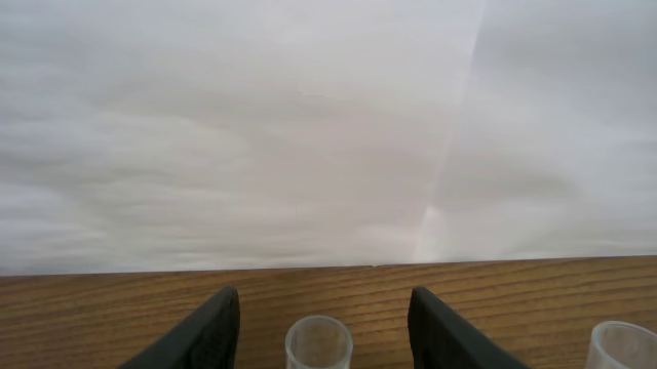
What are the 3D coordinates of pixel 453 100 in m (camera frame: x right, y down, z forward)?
(0.079, -0.051, 0.198)

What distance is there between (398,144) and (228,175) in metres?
0.114

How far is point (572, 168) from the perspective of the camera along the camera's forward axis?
0.777 feet

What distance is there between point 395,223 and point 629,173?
0.176 metres

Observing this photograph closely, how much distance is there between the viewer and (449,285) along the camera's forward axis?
10.48 inches

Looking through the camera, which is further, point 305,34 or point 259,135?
point 259,135

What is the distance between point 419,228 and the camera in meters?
0.260

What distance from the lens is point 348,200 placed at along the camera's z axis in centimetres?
23.9

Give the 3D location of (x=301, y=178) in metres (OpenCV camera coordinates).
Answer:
(-0.013, -0.004, 0.226)

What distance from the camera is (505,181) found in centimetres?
24.0

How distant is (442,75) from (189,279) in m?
0.237

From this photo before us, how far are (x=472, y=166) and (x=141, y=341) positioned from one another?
0.836 feet

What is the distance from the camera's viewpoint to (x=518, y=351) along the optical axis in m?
0.222

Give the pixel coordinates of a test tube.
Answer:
[319,344]

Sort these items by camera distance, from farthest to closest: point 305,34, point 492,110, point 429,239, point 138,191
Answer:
point 429,239, point 138,191, point 492,110, point 305,34

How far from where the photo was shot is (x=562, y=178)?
0.794ft

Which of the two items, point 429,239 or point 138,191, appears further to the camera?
point 429,239

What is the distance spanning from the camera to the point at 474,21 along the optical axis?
17.4 cm
